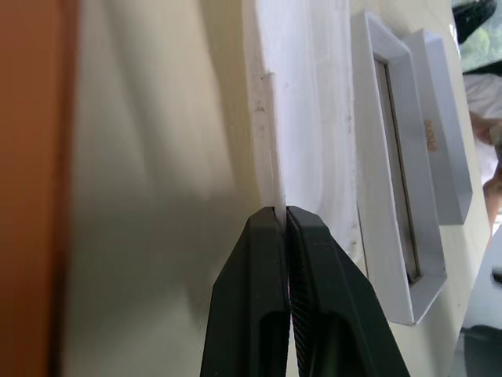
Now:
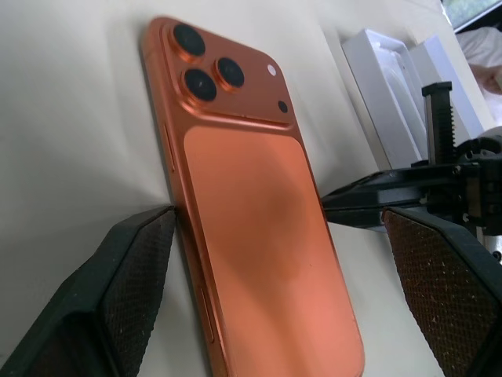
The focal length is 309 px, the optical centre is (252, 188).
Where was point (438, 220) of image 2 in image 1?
on the gripper
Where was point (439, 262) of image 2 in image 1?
on the gripper
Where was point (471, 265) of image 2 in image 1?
on the gripper
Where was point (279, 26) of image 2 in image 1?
out of view
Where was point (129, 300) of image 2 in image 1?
on the gripper
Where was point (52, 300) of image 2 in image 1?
on the gripper
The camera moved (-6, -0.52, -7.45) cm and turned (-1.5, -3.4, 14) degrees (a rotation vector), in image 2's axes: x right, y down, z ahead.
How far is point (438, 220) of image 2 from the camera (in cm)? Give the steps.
Match in image 1: it moves with the camera, so can't triangulate
Depth ≈ 7.9 cm
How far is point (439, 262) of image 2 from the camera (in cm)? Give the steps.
Match in image 1: it moves with the camera, so can't triangulate
Depth ≈ 7.1 cm
